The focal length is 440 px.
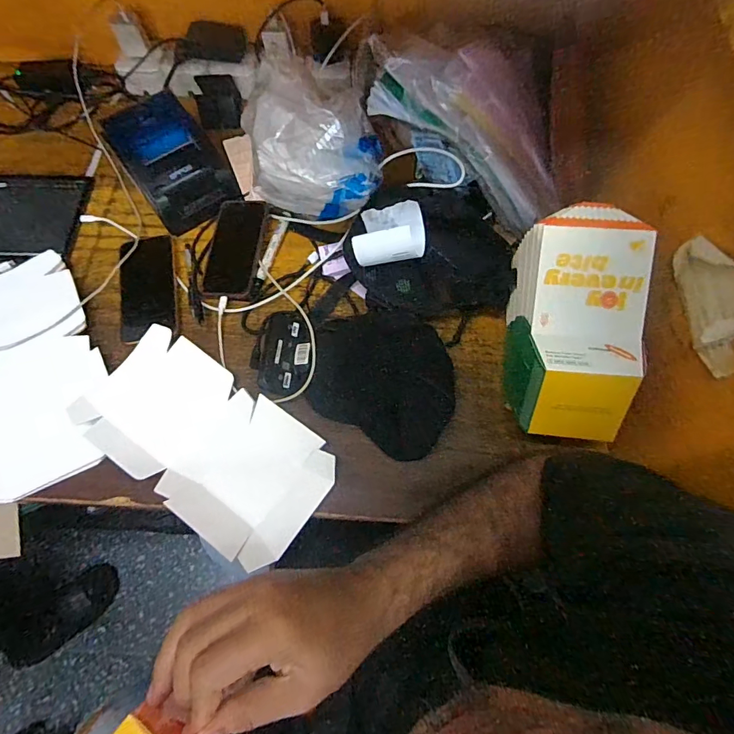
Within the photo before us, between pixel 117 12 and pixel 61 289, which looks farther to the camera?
pixel 117 12

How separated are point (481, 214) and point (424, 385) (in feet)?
0.82

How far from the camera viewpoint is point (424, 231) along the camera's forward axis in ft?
1.90

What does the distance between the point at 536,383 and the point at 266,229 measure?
45.4 cm

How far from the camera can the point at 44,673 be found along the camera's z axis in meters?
1.13

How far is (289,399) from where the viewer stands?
568mm

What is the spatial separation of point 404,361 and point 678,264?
316 millimetres

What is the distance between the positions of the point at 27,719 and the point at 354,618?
1.37 metres

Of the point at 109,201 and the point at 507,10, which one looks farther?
the point at 109,201

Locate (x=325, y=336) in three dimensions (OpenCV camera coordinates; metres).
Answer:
(-0.056, -0.041, 0.584)

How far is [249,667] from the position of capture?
0.27 m

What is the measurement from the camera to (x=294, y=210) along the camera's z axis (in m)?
0.68

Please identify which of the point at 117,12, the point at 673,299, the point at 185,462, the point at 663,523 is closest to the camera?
the point at 663,523

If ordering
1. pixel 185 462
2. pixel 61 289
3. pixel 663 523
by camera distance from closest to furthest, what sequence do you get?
pixel 663 523
pixel 185 462
pixel 61 289

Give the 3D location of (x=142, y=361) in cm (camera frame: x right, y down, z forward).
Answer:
(-29.9, -0.8, 58.0)

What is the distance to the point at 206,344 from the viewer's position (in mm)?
609

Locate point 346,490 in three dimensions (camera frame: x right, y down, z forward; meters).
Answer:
(-0.026, 0.155, 0.544)

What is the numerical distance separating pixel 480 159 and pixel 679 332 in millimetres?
311

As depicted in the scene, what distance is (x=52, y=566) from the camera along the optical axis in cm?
117.5

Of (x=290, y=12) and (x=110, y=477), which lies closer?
(x=110, y=477)

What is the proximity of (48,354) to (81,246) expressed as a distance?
7.96 inches

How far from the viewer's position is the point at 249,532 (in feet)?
1.70

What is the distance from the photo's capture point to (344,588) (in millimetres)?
314
